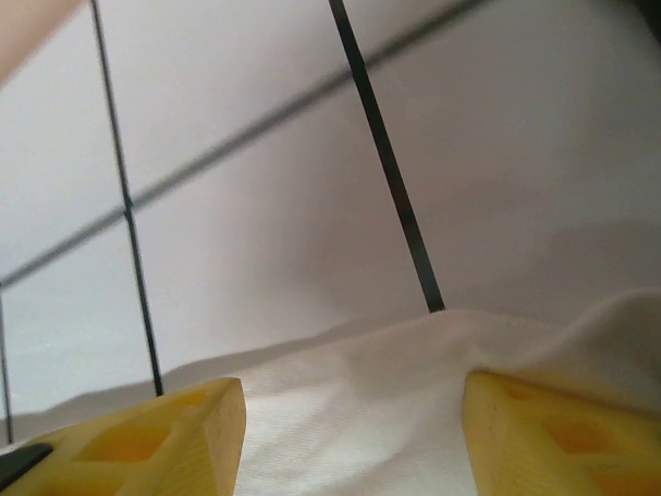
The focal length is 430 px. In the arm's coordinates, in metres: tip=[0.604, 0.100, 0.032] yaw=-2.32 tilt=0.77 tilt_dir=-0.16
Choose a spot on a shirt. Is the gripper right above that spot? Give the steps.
Shirt: at (355, 409)
Going straight down, the gripper lands at: (380, 386)
Gap right in the picture ≈ -0.007 m
Gap up in the picture ≈ -0.005 m
Picture right, in the arm's axes = (cos(yaw), sin(yaw)) = (cos(-2.32), sin(-2.32)) = (-0.681, -0.732)
Picture up, in the arm's axes = (-sin(yaw), cos(yaw)) = (0.732, -0.681)
Move = gap right * picture right + gap up * picture up = -0.007 * (-0.681, -0.732) + (-0.005) * (0.732, -0.681) = (0.001, 0.009) m
Target = tip + move = (0.604, 0.100) + (0.001, 0.009) = (0.605, 0.109) m
Length of the move = sqrt(0.001^2 + 0.009^2) = 0.009 m
Lined up (within 0.02 m)? 0.009 < 0.02, so yes
